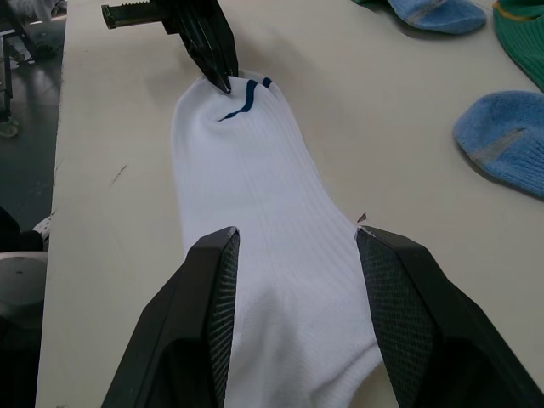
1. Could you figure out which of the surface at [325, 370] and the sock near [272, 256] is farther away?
The sock near [272, 256]
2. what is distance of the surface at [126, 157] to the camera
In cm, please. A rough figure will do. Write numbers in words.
Twenty-two centimetres
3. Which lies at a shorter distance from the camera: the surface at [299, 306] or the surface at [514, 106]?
The surface at [299, 306]
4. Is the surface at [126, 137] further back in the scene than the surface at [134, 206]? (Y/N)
Y
